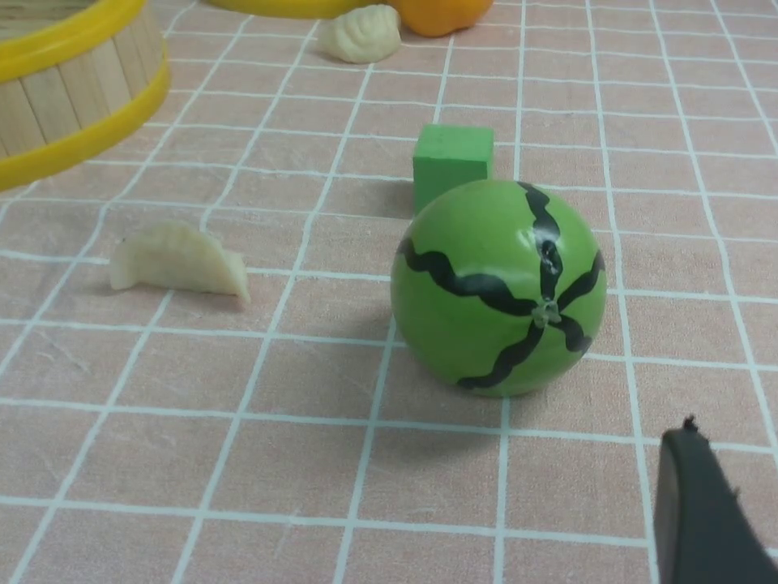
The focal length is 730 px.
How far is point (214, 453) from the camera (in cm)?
26.4
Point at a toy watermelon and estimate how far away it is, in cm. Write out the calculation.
Pixel: (496, 278)
Endpoints: (487, 395), (509, 181)
Apparent size = √((509 − 487)² + (395 − 181)²) = 215 px
Real size ≈ 7.5 cm
Depth = focal length × real size ÷ apparent size = 730 × 7.5 ÷ 215 = 25.5 cm
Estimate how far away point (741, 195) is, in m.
0.39
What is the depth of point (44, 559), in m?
0.23
